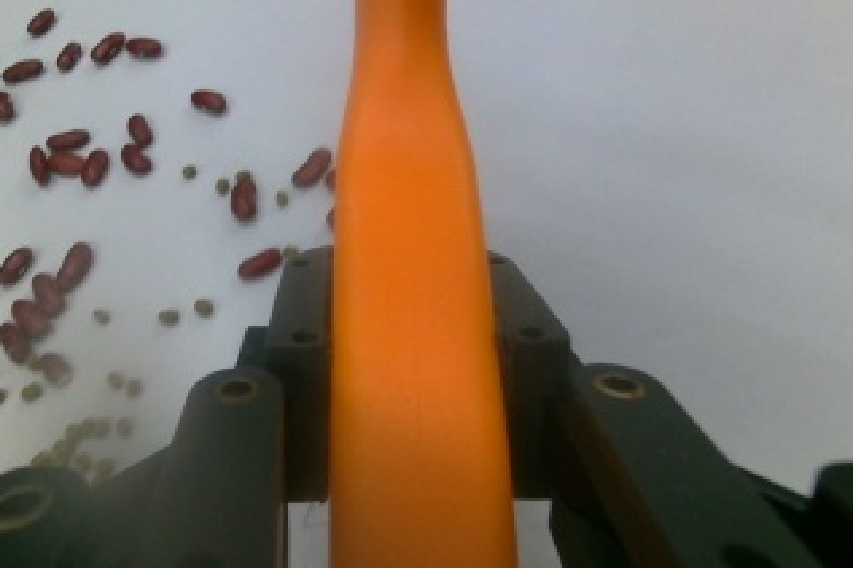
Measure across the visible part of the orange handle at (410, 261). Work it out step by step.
Actual size ≈ 2.2 cm
Endpoints: (335, 261), (485, 261)
Size in pixels = 485 - 335 = 150 px
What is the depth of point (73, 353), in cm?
17.8
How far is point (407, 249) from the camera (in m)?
0.085
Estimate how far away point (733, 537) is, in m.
0.047
